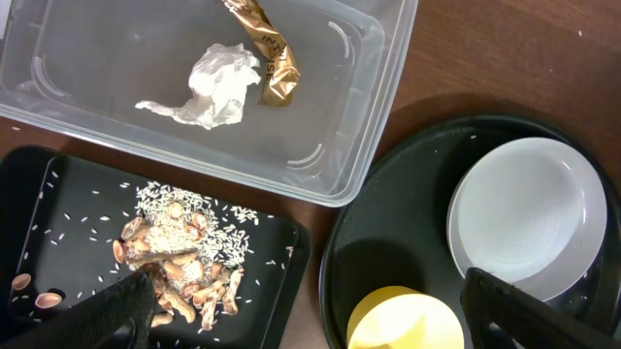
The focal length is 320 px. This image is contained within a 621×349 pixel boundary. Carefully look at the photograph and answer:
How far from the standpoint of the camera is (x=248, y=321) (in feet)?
1.099

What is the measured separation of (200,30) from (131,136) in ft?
0.400

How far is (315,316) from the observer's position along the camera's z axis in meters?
0.347

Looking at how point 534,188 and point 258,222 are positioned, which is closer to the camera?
point 258,222

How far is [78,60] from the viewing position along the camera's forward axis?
29.4 cm

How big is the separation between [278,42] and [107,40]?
0.546 feet

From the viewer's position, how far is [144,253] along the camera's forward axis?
310mm

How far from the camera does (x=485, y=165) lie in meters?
0.351

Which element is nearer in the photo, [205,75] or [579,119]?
[205,75]

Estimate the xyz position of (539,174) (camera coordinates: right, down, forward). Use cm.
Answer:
(26.3, -0.1, 36.0)

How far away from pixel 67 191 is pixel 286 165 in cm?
21.3

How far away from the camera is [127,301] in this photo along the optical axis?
0.081 m

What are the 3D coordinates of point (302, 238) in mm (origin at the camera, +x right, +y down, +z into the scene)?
(-10, 67, 334)

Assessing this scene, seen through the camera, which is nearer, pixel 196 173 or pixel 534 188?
pixel 196 173

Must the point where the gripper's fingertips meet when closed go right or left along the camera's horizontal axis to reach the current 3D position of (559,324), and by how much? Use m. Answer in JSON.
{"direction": "right", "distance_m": 0.050}

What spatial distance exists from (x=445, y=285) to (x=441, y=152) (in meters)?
0.152

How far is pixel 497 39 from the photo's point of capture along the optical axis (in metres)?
0.347

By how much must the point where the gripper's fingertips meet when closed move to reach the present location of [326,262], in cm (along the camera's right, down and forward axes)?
(1.7, 5.8, 23.5)

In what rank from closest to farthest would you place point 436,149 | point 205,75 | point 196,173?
point 205,75, point 196,173, point 436,149

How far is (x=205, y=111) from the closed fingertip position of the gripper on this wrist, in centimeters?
21.5

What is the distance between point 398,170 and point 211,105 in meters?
0.201

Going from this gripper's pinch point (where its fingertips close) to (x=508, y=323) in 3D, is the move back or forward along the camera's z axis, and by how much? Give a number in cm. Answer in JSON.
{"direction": "back", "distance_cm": 2.1}

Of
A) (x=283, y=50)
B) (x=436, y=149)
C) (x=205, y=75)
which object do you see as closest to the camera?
(x=205, y=75)

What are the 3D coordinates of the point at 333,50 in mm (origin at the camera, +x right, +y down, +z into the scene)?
(22, -127, 322)

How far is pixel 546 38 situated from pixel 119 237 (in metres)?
0.508

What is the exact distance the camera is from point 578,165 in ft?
1.142

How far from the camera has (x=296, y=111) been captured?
32.3cm
